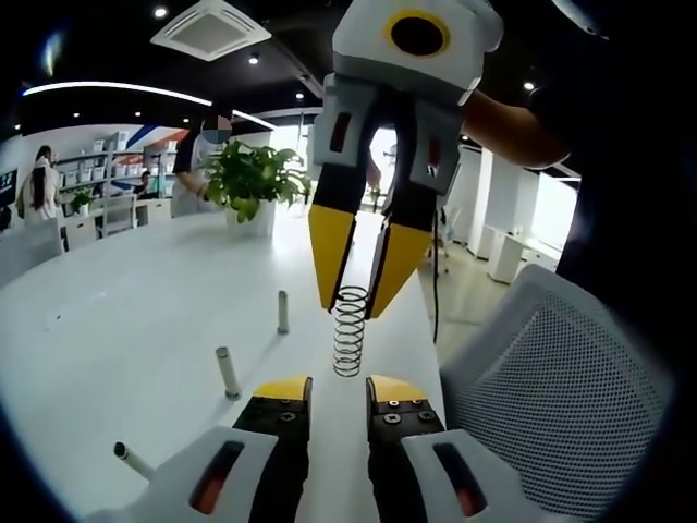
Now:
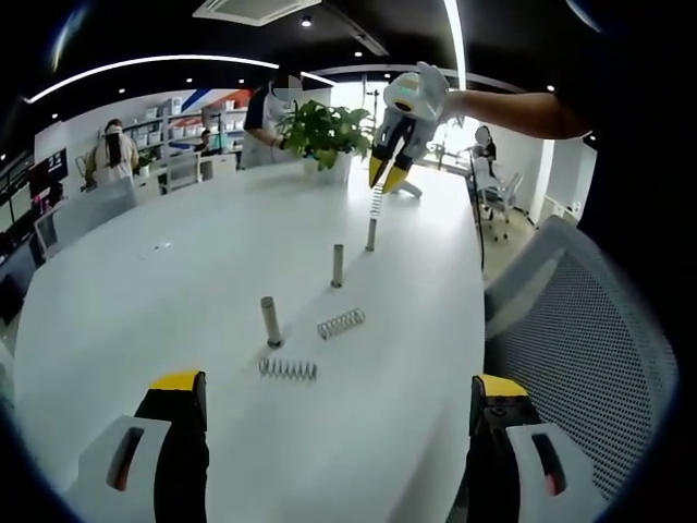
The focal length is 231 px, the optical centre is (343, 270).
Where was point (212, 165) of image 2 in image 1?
[148, 209]
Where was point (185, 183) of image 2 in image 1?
[121, 228]
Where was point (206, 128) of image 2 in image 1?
[147, 168]
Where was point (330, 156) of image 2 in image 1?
[251, 205]
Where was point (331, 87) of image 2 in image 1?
[271, 131]
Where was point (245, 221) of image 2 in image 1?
[147, 289]
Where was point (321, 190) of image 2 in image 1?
[240, 245]
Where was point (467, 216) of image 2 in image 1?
hidden
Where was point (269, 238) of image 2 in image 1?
[164, 316]
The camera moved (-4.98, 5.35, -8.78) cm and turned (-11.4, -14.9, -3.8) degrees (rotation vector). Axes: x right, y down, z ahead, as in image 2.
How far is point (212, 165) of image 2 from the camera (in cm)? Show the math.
Match in image 1: (148, 209)
Lens distortion: too large to triangulate
Depth by eye ≈ 227.0 cm
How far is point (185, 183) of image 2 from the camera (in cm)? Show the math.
Match in image 1: (121, 228)
Lens distortion: too large to triangulate
Depth by eye ≈ 206.3 cm
